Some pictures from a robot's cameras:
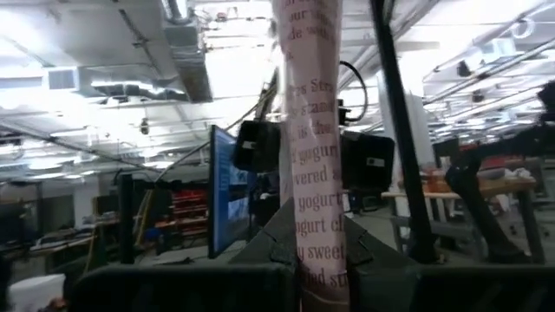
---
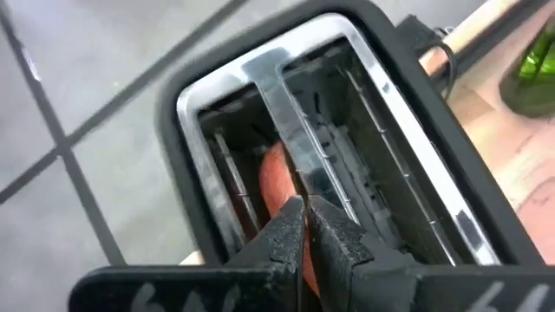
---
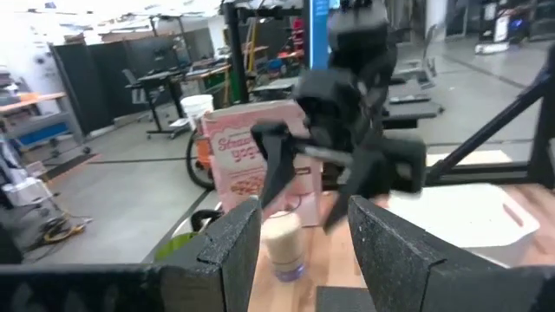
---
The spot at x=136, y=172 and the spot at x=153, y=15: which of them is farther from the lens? spot at x=153, y=15
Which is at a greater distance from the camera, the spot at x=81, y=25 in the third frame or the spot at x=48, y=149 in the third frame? spot at x=81, y=25 in the third frame
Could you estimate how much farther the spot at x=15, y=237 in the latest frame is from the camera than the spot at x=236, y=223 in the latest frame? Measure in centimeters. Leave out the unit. 232
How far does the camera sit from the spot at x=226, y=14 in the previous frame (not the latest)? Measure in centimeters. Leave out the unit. 140
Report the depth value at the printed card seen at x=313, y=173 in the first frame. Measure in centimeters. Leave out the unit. 7
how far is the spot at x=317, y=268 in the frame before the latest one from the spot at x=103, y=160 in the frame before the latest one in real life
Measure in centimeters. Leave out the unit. 155
